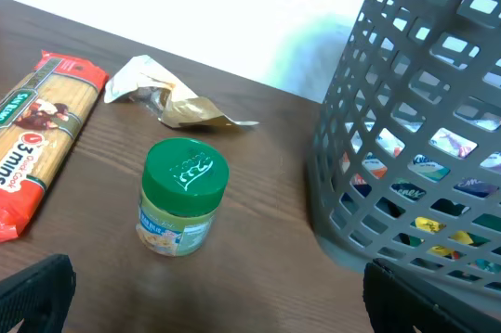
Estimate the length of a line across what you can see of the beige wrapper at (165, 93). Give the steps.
True span ≈ 20.0 cm
Edges: (116, 75), (249, 125)
Span in the image = √((249 - 116)² + (125 - 75)²) = 142 px
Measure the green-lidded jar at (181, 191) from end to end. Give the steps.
True span ≈ 9.9 cm
Edges: (165, 255), (194, 140)
Span in the image = √((194 - 165)² + (255 - 140)²) = 119 px
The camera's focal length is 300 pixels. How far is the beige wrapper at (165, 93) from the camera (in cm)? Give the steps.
Distance = focal length × true span / span in the image = 300 × 20.0 / 142 = 42.3 cm
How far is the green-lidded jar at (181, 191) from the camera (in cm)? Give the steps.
Distance = focal length × true span / span in the image = 300 × 9.9 / 119 = 25.0 cm
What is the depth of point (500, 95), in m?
0.16
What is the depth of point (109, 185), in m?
0.30
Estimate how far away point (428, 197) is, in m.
0.22
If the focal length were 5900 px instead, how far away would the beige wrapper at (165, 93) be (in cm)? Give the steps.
Distance = focal length × true span / span in the image = 5900 × 20.0 / 142 = 831.0 cm
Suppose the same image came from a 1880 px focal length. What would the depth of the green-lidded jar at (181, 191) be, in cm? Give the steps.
Distance = focal length × true span / span in the image = 1880 × 9.9 / 119 = 156.4 cm
